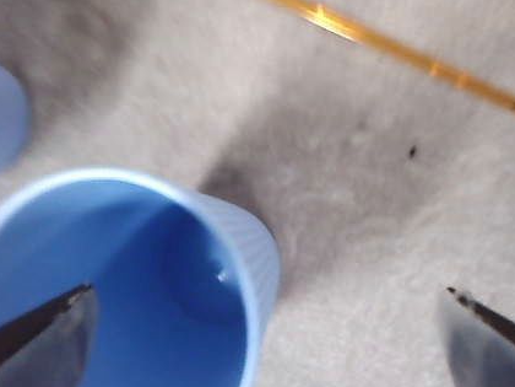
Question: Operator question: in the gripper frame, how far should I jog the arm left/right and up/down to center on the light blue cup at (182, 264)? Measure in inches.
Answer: left 1.7 inches and down 1.9 inches

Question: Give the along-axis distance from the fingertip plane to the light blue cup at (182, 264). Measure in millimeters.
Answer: 115 millimeters

